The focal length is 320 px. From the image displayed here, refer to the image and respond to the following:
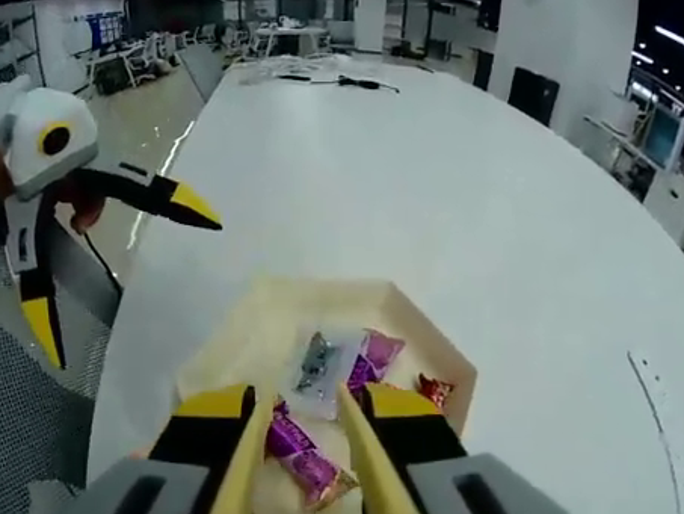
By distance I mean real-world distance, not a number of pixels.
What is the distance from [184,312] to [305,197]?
0.23m

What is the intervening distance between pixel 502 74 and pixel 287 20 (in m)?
3.96

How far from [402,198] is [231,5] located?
20.626 feet

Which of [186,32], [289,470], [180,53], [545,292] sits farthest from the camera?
[186,32]

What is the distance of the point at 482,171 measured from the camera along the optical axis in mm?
554

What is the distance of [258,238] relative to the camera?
359 mm

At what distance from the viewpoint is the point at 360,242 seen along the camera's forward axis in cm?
37.0

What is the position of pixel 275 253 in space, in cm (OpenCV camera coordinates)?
(-7.3, -0.4, 34.4)

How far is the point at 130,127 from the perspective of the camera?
273.3 centimetres

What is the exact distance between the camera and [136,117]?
2988 millimetres

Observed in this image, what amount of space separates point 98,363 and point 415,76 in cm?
151.0

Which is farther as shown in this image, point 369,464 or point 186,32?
point 186,32

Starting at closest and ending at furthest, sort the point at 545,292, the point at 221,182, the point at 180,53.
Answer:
the point at 545,292, the point at 221,182, the point at 180,53

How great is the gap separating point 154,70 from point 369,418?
242.28 inches

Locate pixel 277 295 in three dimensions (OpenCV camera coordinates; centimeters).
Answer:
(-5.6, 3.4, 27.1)

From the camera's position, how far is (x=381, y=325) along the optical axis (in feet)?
0.91

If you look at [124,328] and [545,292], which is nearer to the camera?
[124,328]

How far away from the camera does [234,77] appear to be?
39.46 inches

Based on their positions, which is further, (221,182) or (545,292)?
(221,182)

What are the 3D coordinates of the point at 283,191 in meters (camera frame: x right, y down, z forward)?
(-0.082, -0.093, 0.436)

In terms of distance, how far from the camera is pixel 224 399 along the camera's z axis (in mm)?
88

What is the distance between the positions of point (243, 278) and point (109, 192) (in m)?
0.16

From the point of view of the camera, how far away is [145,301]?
274mm
